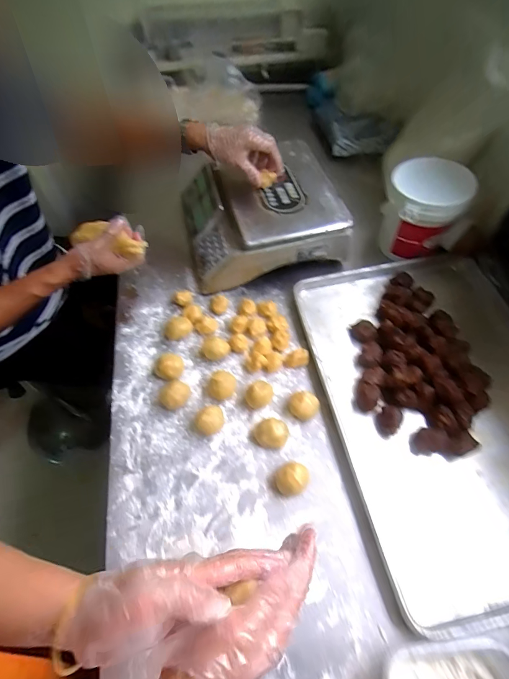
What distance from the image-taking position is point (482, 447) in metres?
0.585

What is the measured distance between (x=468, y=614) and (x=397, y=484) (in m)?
0.177

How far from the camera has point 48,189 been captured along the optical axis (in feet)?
4.397

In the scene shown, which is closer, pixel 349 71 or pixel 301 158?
pixel 301 158

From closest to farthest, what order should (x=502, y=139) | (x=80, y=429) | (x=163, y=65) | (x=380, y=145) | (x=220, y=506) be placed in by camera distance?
(x=220, y=506)
(x=502, y=139)
(x=380, y=145)
(x=163, y=65)
(x=80, y=429)

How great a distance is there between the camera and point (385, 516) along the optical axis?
0.565m

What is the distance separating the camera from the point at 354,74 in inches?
39.41

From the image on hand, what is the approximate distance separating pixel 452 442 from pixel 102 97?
86.3 cm

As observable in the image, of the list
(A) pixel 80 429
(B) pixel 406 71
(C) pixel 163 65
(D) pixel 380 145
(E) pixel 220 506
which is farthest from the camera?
(A) pixel 80 429

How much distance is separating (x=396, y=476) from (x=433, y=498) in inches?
2.41

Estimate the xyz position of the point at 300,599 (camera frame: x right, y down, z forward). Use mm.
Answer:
(41, 232, 320)

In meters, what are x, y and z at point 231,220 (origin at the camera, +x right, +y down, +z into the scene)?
(-0.048, -0.244, 0.732)

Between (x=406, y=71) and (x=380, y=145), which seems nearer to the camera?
(x=406, y=71)

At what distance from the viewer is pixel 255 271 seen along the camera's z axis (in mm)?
732

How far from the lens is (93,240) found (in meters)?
0.661

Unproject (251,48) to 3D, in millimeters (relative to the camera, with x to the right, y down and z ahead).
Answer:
(-9, -932, 1145)

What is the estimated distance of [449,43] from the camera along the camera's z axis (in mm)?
707

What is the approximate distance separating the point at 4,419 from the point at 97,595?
1490 millimetres

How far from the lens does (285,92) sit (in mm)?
1257

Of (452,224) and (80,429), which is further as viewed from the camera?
(80,429)

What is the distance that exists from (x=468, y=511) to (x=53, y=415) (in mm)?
1432

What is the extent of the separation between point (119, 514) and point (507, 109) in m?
0.990

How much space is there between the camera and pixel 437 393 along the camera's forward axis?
1.944 feet
